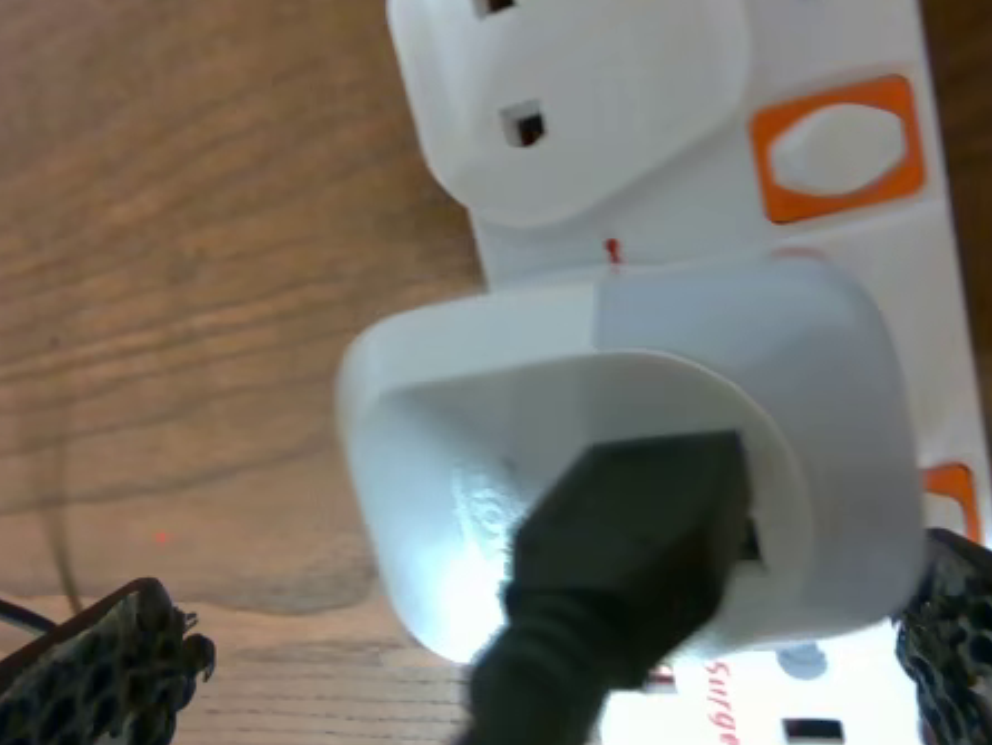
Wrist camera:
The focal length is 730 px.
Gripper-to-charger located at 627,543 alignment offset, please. The end effector points straight at the charger located at 627,543 after shifting 0.3 inches right and 1.5 inches up.
